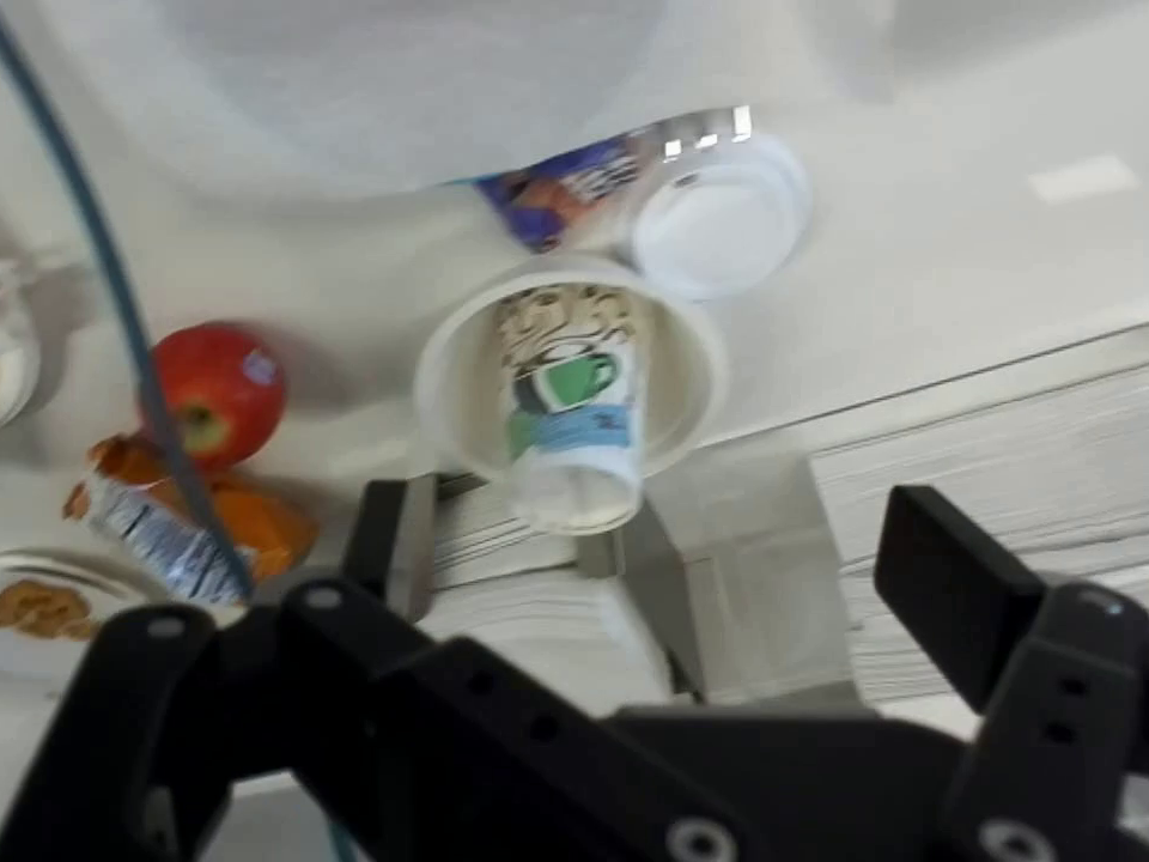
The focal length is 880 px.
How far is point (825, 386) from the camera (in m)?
0.52
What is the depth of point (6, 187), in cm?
42.0
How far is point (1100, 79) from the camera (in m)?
0.38
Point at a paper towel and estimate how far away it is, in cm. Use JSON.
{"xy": [305, 99], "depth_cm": 31.8}
